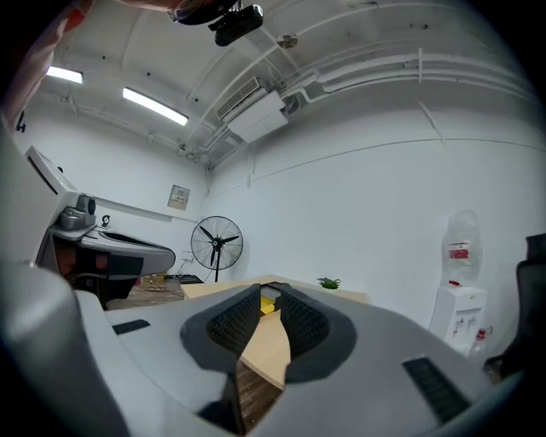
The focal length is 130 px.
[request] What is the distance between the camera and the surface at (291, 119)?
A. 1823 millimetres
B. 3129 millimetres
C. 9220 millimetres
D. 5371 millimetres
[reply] A
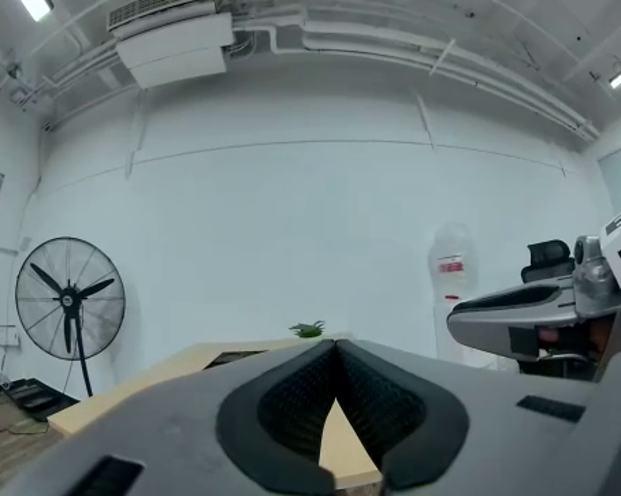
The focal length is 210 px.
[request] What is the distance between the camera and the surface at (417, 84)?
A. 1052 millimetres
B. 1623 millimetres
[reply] B
